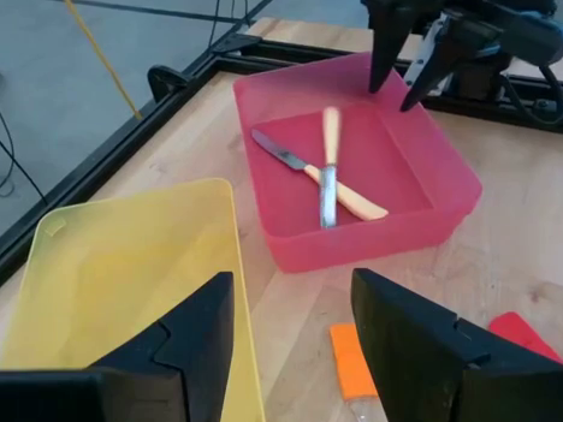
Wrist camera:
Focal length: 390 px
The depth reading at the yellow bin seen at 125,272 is 385 mm.
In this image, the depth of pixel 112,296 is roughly 367 mm.
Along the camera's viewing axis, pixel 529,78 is 513 mm out.
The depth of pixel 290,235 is 399 mm.
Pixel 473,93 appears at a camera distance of 488 mm.
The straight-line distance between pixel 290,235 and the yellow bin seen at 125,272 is 172 mm.
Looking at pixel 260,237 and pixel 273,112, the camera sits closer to pixel 260,237.
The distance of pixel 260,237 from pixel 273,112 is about 216 mm.
